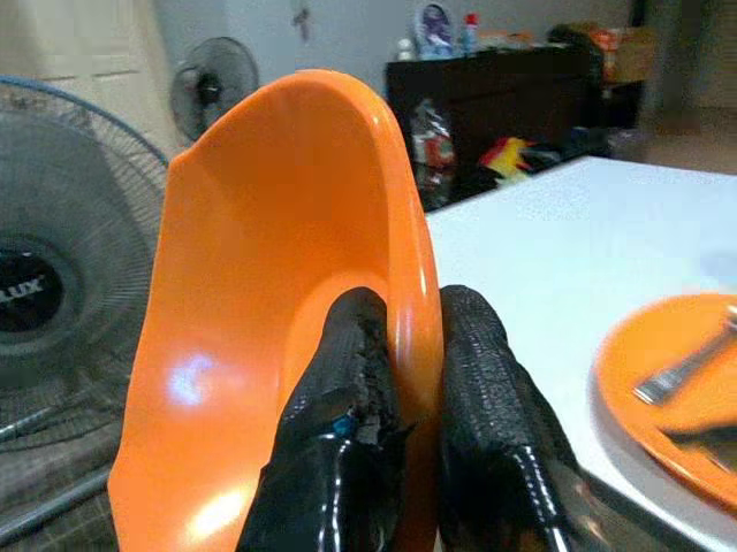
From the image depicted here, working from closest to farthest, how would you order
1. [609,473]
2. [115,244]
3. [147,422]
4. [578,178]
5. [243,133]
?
[243,133], [147,422], [609,473], [115,244], [578,178]

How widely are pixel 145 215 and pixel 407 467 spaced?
23.76 inches

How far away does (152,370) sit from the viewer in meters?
0.211

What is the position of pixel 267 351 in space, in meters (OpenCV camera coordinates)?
(-0.044, 0.035, 0.202)

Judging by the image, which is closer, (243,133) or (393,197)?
(393,197)

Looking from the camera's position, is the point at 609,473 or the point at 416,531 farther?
the point at 609,473

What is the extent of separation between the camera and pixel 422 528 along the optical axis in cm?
6.7

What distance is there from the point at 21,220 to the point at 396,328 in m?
0.595

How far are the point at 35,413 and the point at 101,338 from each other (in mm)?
130

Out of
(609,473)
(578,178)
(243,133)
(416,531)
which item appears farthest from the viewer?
(578,178)

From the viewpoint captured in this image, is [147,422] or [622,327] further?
[622,327]

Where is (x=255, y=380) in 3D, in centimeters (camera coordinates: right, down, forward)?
(-4.9, 4.7, 20.3)

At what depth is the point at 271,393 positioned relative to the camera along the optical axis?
7.81 inches

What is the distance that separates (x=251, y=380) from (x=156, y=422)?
0.159ft

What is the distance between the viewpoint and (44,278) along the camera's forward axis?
53.9 centimetres

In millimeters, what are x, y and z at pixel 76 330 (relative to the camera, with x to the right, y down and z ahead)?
(-362, 74, 576)

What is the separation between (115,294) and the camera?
0.591 metres

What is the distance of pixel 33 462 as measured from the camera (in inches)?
26.06

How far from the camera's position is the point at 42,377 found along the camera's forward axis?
58.0cm

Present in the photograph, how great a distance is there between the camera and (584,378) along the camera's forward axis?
0.363m

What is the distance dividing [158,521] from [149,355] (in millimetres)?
69

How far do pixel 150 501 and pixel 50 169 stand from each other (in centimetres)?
48.0

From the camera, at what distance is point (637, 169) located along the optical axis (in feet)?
2.755
